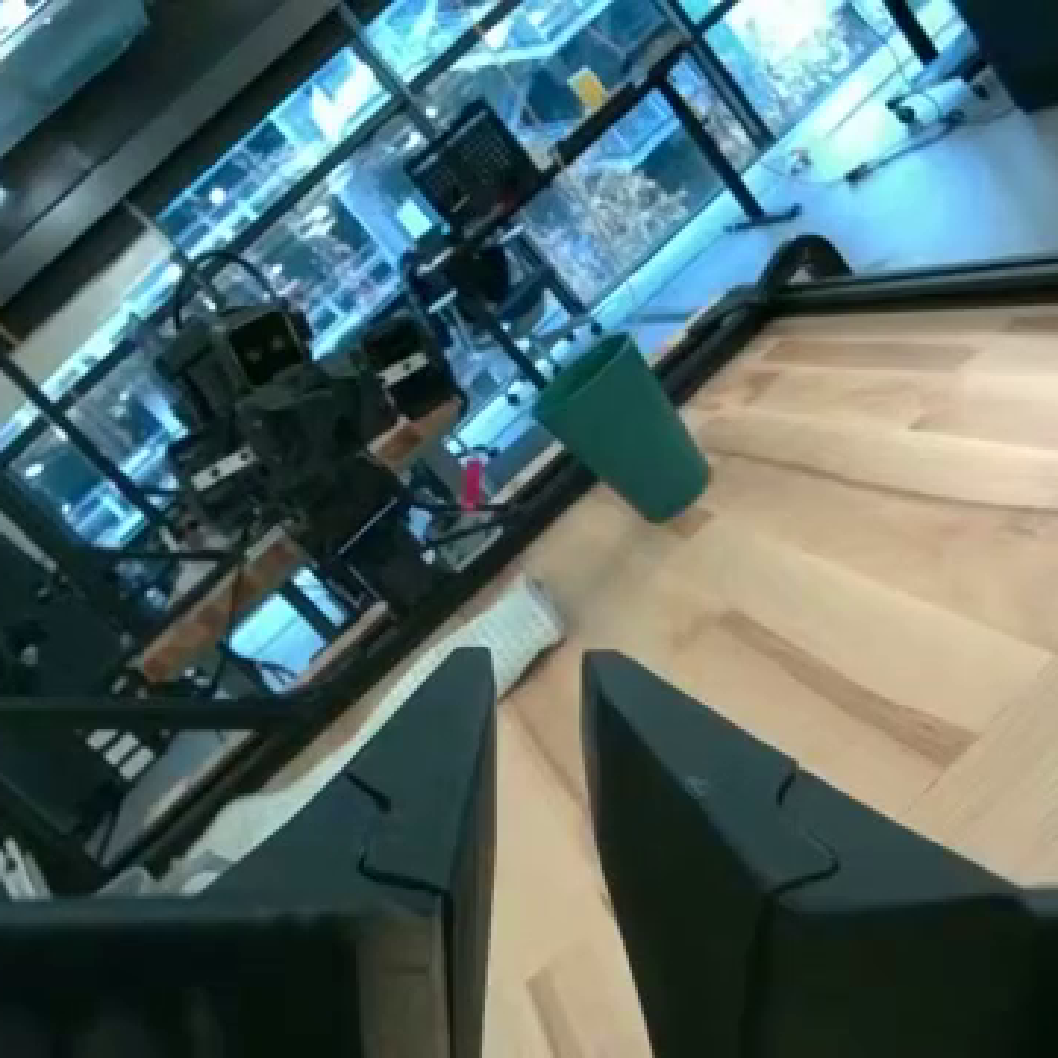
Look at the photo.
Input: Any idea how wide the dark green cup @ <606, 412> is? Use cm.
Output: 6.4
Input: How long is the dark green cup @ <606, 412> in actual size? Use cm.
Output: 12.1
